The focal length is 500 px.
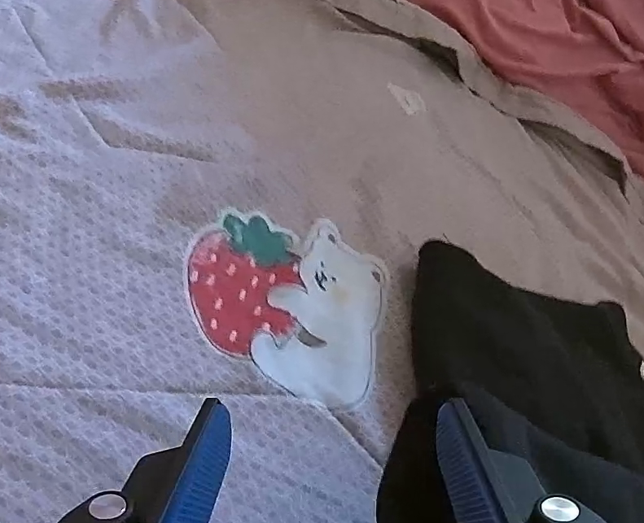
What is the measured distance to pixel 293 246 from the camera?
0.219m

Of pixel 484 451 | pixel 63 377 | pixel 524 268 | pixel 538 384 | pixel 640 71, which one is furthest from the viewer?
pixel 640 71

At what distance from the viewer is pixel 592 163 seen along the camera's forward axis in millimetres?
473

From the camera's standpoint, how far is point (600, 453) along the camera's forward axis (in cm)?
18.4

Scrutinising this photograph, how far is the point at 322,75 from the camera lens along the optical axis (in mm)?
322

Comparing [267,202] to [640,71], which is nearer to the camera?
[267,202]

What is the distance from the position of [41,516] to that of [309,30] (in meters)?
0.356

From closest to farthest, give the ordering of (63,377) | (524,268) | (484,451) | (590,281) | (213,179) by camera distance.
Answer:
(484,451) → (63,377) → (213,179) → (524,268) → (590,281)

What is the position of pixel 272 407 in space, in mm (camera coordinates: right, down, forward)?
(-17, 50, 165)

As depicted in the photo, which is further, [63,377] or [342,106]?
[342,106]

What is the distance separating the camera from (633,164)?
54.0 cm

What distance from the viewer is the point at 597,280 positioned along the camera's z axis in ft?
1.113

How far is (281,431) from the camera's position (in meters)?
0.161

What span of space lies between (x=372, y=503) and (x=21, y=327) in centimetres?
13.2

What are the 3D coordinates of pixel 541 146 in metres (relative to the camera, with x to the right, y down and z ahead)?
(0.213, -0.115, 0.449)

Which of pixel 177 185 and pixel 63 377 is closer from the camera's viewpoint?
pixel 63 377

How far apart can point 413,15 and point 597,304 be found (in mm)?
299

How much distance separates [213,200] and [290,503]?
0.426 feet

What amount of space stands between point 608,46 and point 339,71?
14.49 inches

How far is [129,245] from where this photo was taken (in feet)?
0.595

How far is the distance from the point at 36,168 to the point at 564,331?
0.279m

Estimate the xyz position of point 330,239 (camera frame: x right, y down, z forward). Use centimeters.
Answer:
(0.4, -1.0, 23.2)

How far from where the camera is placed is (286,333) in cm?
18.9
